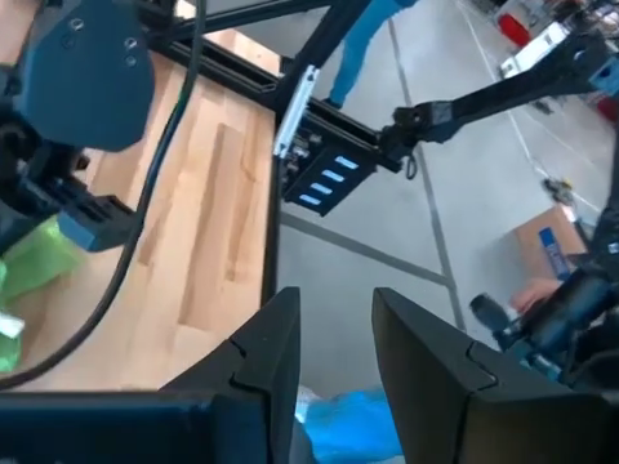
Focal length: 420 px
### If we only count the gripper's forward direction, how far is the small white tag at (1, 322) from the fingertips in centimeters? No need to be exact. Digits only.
21

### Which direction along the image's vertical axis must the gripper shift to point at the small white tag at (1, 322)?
down

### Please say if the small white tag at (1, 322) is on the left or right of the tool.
left

